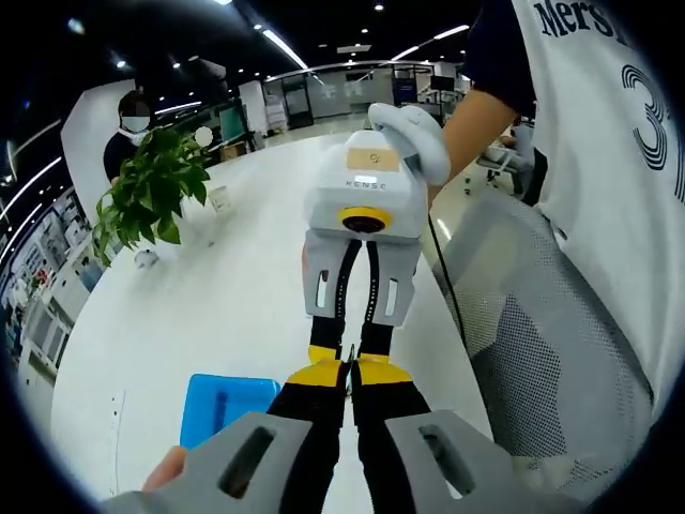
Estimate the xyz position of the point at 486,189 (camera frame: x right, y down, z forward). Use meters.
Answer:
(0.193, -0.097, 0.261)

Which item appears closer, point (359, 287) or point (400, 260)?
point (400, 260)

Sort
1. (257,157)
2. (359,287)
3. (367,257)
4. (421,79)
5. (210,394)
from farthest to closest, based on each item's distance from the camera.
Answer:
1. (421,79)
2. (257,157)
3. (367,257)
4. (359,287)
5. (210,394)

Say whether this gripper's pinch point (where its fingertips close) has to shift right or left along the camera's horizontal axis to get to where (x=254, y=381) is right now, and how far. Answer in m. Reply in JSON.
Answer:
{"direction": "left", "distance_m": 0.102}

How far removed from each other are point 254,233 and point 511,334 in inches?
22.07

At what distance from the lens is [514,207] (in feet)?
0.74

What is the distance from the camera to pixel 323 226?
13.3 cm

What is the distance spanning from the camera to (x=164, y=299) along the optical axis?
1.254ft

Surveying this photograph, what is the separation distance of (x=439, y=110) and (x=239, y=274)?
556.8cm

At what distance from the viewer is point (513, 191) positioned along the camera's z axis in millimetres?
1879

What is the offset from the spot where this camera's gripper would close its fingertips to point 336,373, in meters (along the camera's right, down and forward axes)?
(-0.009, -0.005, -0.018)

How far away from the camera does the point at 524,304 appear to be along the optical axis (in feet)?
0.72

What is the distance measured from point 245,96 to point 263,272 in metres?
6.55

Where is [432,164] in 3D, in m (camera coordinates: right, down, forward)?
(0.047, -0.052, 0.110)

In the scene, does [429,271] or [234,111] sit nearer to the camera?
[429,271]

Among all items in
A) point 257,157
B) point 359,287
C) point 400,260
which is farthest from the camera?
point 257,157

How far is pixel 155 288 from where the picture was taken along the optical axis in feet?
1.36

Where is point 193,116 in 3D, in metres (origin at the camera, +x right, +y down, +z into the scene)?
(-3.804, -3.520, 3.774)

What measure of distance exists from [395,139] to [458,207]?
2246 millimetres

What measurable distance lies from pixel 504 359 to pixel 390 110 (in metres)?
0.32

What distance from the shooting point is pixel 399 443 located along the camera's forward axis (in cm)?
4.4

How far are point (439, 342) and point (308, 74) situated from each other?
21.775ft

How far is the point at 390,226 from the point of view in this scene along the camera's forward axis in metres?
0.12

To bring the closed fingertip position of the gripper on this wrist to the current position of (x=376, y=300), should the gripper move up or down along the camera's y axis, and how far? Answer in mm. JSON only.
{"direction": "up", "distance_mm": 29}

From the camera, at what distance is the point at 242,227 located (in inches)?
22.08

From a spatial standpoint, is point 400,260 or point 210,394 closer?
point 400,260

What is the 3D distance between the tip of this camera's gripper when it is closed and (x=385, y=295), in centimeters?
5.8
